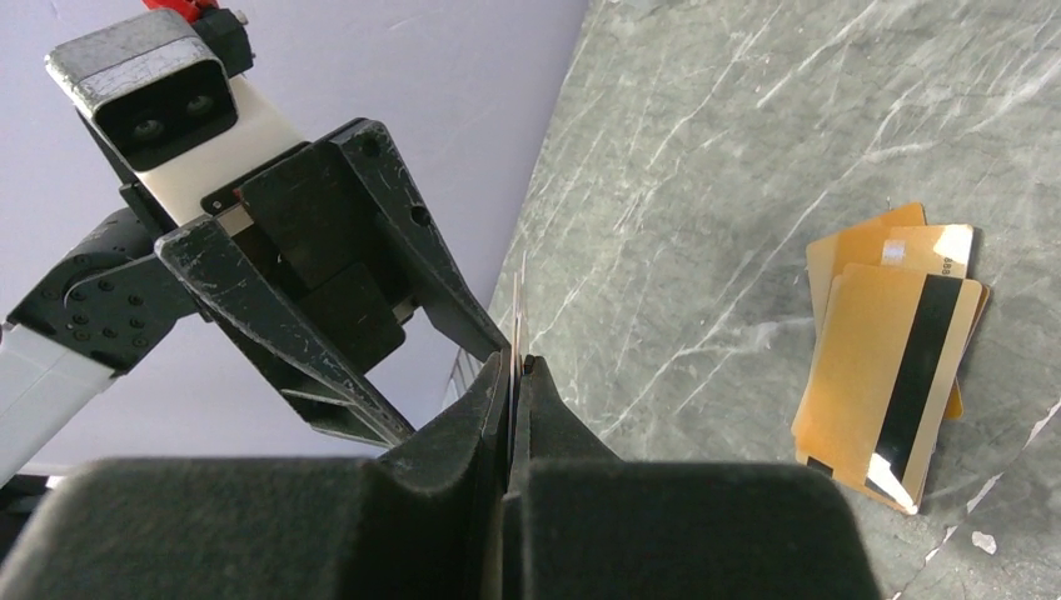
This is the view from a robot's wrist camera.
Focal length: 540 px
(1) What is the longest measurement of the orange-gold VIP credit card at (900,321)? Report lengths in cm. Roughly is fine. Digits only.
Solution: 9
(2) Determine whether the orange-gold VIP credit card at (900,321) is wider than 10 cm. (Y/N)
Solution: N.
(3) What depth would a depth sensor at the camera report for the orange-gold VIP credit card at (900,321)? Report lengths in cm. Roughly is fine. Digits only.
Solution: 21
